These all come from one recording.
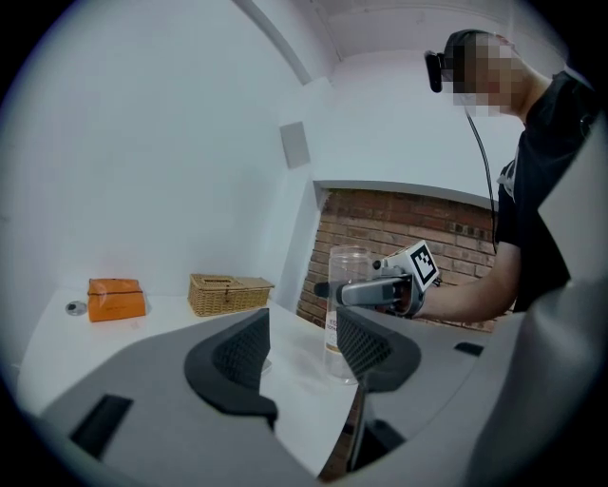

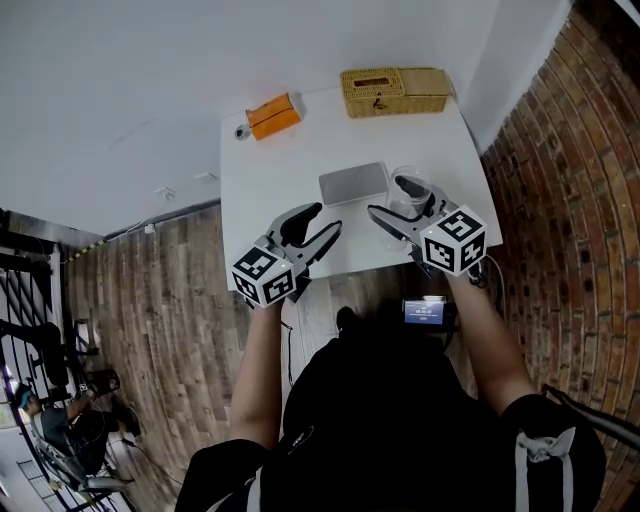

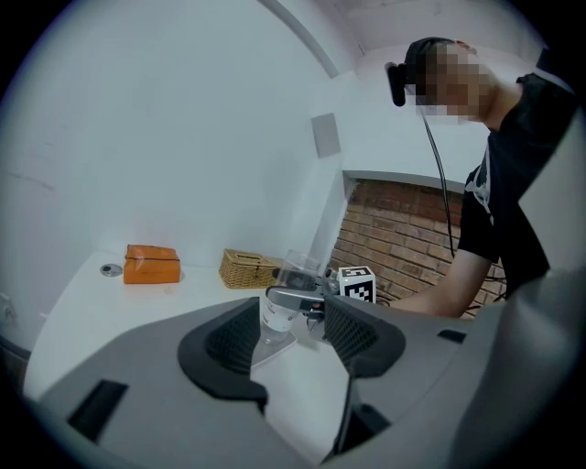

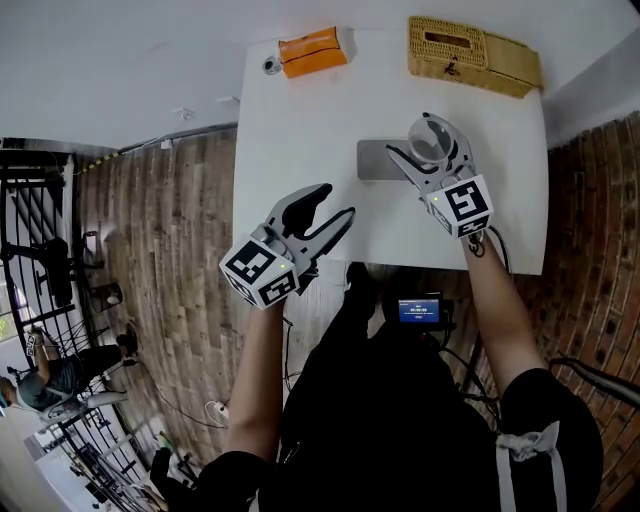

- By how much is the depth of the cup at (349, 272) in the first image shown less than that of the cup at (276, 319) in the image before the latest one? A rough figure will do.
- 5 centimetres
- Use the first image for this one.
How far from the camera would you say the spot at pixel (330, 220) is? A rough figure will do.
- ~81 centimetres
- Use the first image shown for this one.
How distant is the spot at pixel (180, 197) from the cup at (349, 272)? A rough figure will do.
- ~54 centimetres
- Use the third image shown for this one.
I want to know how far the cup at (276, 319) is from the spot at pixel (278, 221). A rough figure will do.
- ~50 centimetres
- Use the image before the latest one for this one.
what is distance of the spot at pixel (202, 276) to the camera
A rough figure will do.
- ~42 centimetres
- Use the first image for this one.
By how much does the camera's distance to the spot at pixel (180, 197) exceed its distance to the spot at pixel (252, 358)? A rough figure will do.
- ~31 centimetres
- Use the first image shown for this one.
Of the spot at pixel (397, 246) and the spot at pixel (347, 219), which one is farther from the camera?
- the spot at pixel (347, 219)
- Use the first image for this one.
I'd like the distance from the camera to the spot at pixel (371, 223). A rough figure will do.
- ~69 centimetres
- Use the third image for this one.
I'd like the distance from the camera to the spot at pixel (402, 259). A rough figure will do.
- ~55 centimetres
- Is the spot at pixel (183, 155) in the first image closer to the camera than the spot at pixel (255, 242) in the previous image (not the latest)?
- yes
